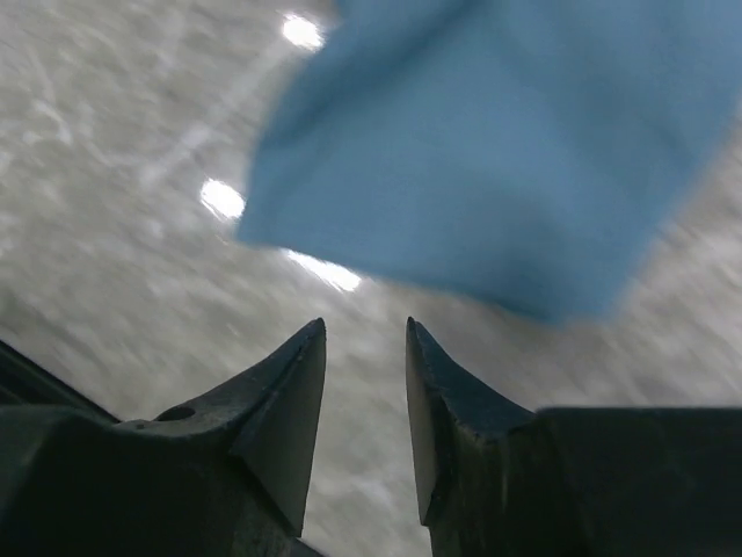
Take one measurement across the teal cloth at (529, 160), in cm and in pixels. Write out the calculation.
True span ~ 19.4 cm
Endpoints: (255, 160), (707, 160)
Span in the image = 707 - 255 = 452 px
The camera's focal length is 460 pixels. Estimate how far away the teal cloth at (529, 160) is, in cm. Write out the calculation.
Depth = focal length * true span / span in the image = 460 * 19.4 / 452 = 19.7 cm
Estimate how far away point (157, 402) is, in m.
0.239
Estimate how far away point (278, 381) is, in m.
0.093
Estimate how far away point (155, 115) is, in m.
0.213
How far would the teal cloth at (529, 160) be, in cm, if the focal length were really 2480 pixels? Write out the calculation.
Depth = focal length * true span / span in the image = 2480 * 19.4 / 452 = 106.4 cm
